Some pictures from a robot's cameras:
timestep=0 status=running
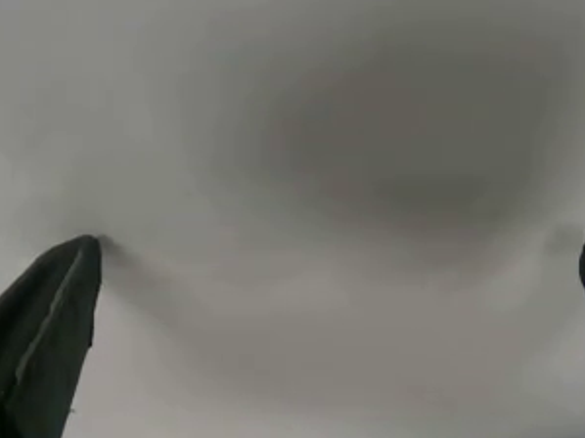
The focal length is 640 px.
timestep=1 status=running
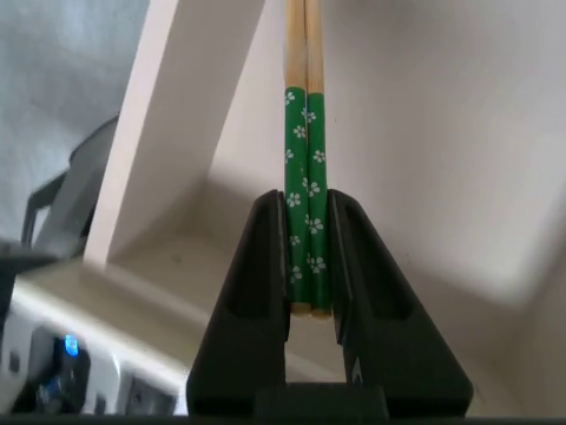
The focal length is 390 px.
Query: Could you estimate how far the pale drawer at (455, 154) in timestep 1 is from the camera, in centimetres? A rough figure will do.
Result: 33cm
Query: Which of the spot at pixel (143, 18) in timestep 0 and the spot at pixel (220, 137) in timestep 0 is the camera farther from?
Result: the spot at pixel (220, 137) in timestep 0
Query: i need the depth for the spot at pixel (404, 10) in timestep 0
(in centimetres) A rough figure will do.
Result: 10cm
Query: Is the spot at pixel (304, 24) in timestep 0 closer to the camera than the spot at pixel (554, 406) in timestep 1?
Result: yes
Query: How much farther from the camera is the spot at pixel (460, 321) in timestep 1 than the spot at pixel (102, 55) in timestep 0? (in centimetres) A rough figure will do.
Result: 25cm
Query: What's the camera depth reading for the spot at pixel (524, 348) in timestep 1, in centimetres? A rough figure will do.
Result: 31cm
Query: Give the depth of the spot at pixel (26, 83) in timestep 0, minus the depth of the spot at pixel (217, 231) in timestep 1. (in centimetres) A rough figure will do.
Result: -27cm
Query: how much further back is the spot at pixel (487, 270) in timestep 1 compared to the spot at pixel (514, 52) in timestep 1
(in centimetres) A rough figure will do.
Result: 5cm
